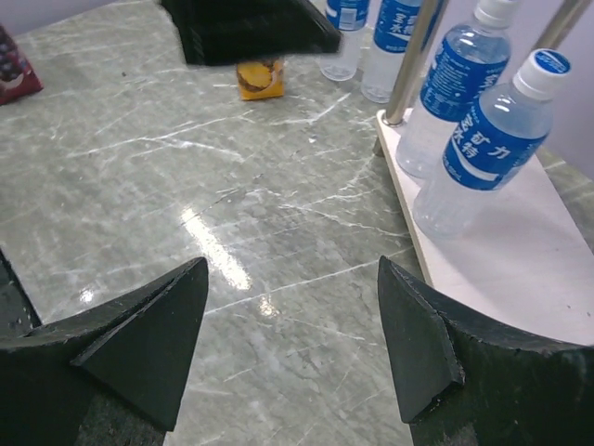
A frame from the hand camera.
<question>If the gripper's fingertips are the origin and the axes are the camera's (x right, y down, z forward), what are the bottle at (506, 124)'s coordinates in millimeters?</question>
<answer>[157, -91, 122]</answer>
